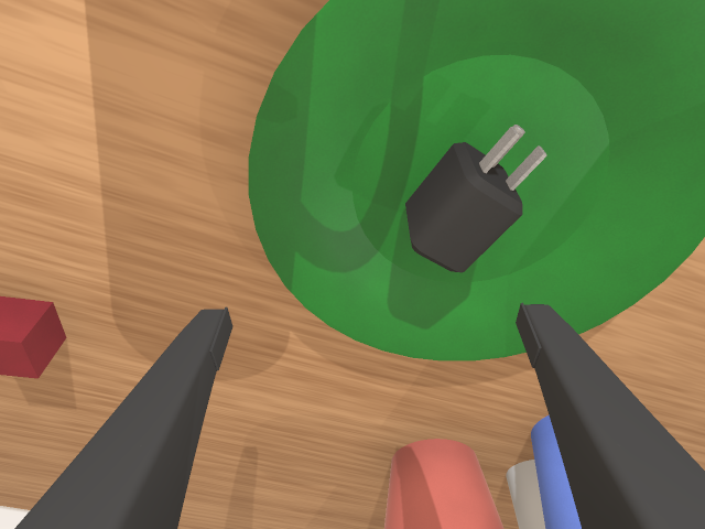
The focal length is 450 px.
What's farther from the viewpoint: the cup at pixel [438, 488] or the block at pixel [28, 336]?

The cup.

Give me the range from the camera to the cylinder at pixel [525, 495]. Use m.

0.317 m.

Let me know the depth of the charger at pixel [467, 203]. Use m.

0.151 m.

Pick the nearer of the spot at [193, 61] and the spot at [279, 381].

The spot at [193, 61].

Of the two, the plate at pixel [469, 85] and the spot at [315, 419], which is closest to the camera?

The plate at pixel [469, 85].

I'd like the distance from the camera to the spot at [425, 66]. Use m.

0.156 m.

